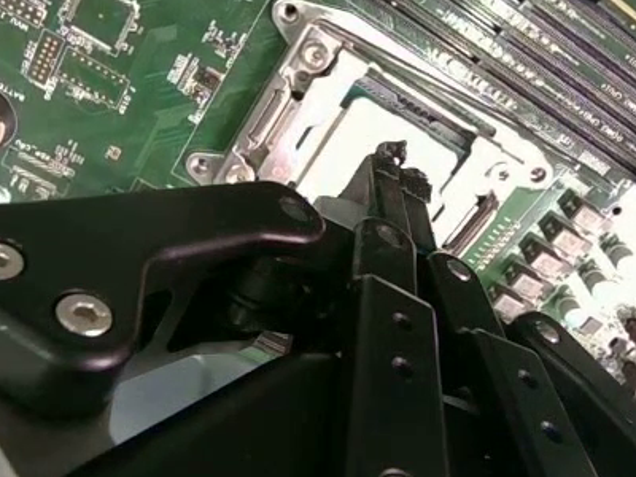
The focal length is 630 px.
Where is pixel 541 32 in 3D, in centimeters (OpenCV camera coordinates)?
(6.5, -6.0, 17.8)

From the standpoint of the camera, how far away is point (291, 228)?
0.354 feet

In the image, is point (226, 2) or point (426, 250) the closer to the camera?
point (426, 250)

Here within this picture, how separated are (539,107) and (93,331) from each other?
0.159m

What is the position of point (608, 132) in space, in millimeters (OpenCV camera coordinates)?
(91, -33, 194)

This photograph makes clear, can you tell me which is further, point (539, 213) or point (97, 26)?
point (539, 213)

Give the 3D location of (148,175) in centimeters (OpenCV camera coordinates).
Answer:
(-5.5, -2.1, 20.7)

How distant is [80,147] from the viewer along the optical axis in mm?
203

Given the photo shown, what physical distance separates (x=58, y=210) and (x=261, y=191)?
0.038 metres

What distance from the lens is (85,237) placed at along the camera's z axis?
8.4 centimetres

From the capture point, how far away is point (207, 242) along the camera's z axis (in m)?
0.095

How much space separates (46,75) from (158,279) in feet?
0.431

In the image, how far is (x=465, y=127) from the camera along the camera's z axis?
191mm

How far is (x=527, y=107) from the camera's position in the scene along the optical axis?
0.190 metres

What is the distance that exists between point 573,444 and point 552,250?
140mm

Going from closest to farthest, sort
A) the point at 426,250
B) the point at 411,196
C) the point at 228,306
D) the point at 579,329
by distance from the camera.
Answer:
the point at 228,306 < the point at 426,250 < the point at 411,196 < the point at 579,329

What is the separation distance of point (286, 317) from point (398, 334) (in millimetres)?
26

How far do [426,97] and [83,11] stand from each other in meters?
0.103

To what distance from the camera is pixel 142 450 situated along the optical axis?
66 mm

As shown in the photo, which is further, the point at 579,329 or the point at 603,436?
the point at 579,329

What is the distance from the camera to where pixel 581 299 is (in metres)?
0.225

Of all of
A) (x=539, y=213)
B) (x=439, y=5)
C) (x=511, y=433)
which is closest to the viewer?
(x=511, y=433)

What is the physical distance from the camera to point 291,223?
10.9cm
